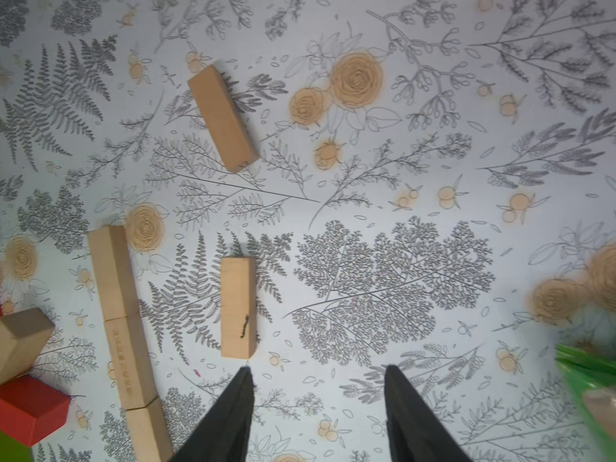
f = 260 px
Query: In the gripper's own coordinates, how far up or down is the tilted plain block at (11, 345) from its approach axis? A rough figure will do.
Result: Down by 10 cm
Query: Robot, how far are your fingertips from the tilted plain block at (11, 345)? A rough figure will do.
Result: Around 30 cm
